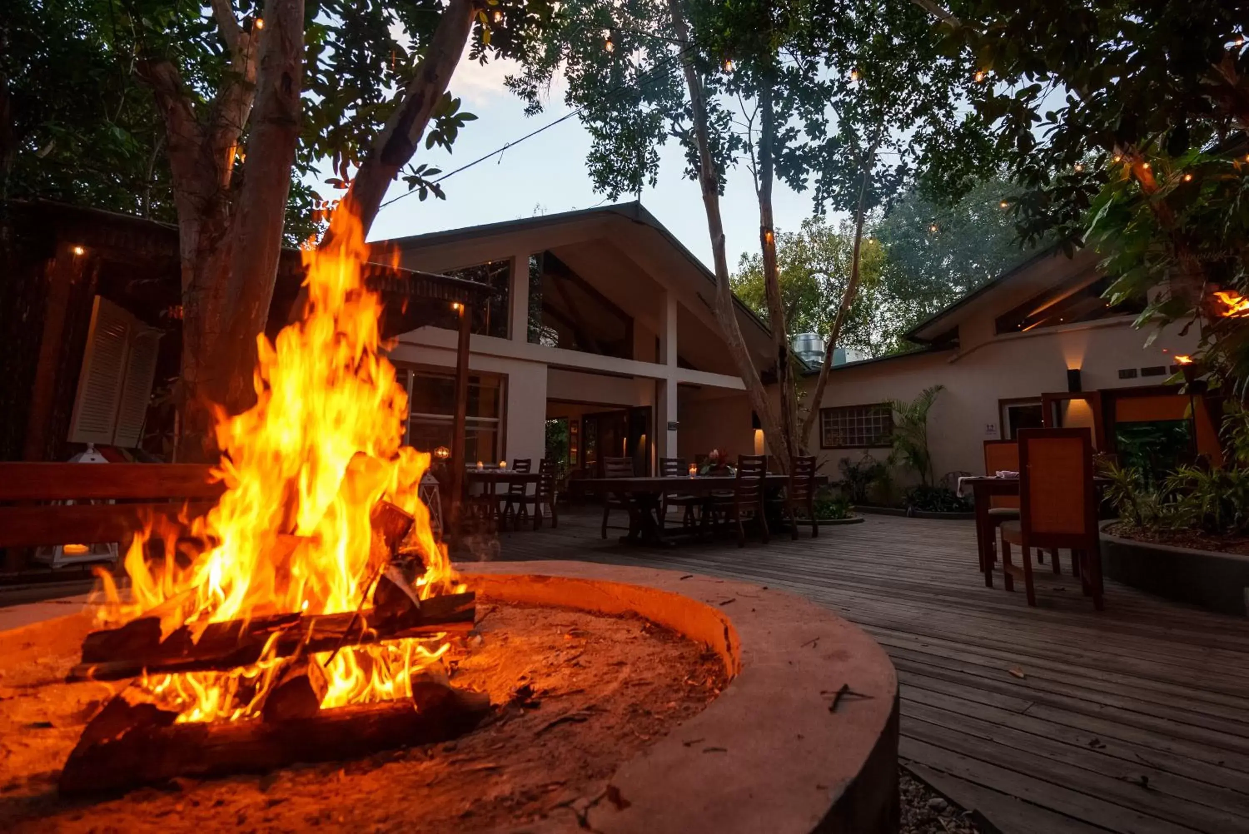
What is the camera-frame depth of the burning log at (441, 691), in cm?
144.0
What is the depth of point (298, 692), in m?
1.339
